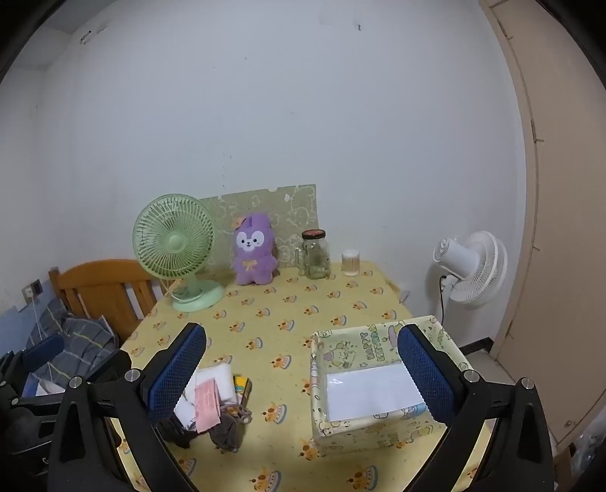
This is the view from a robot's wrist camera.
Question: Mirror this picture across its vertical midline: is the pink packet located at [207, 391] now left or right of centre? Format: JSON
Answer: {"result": "right"}

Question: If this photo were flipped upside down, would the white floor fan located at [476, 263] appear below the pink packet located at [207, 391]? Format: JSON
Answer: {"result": "yes"}

